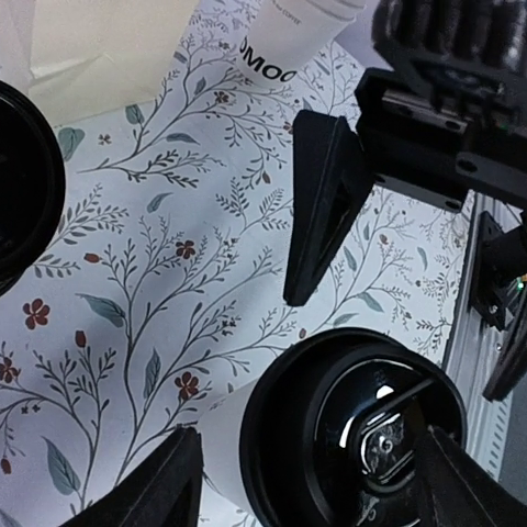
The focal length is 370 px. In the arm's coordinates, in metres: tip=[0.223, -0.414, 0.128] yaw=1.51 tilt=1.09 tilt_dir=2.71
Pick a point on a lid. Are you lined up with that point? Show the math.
Lid: at (11, 167)
Where the gripper would land if it went straight down: (305, 447)
Gap right in the image ≈ -0.119 m
Gap up in the image ≈ 0.097 m
Image right, in the arm's axes = (cos(yaw), sin(yaw)) = (cos(1.51), sin(1.51)) = (0.061, 0.998)
Image up, in the arm's axes = (-sin(yaw), cos(yaw)) = (-0.998, 0.061)
Move = gap right × image right + gap up × image up = -0.119 × (0.061, 0.998) + 0.097 × (-0.998, 0.061) = (-0.104, -0.113) m
New position = tip + move = (0.223, -0.414) + (-0.104, -0.113) = (0.119, -0.527) m
Distance to move = √((-0.104)² + (-0.113)²) = 0.154 m
Lined up (within 0.02 m)? 0.154 ≥ 0.02, so no
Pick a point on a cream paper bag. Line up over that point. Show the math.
Cream paper bag: at (85, 57)
Where the gripper would land if it went straight down: (305, 447)
Gap right in the image ≈ -0.120 m
Gap up in the image ≈ 0.193 m
Image right, in the arm's axes = (cos(yaw), sin(yaw)) = (cos(1.51), sin(1.51)) = (0.061, 0.998)
Image up, in the arm's axes = (-sin(yaw), cos(yaw)) = (-0.998, 0.061)
Move = gap right × image right + gap up × image up = -0.120 × (0.061, 0.998) + 0.193 × (-0.998, 0.061) = (-0.200, -0.108) m
New position = tip + move = (0.223, -0.414) + (-0.200, -0.108) = (0.023, -0.522) m
Distance to move = √((-0.200)² + (-0.108)²) = 0.227 m
Lined up before the move (within 0.02 m)? 0.227 ≥ 0.02, so no
